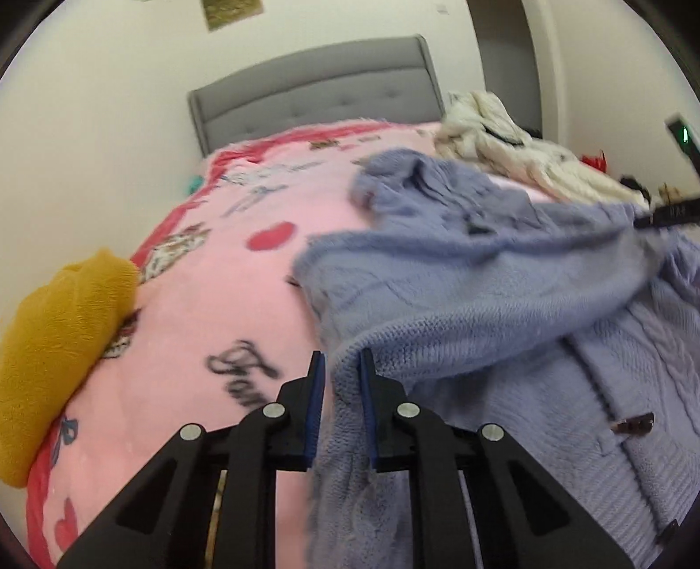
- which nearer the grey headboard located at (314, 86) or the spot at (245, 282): the spot at (245, 282)
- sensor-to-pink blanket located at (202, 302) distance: 323 mm
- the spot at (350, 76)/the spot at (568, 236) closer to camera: the spot at (568, 236)
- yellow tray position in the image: no yellow tray visible
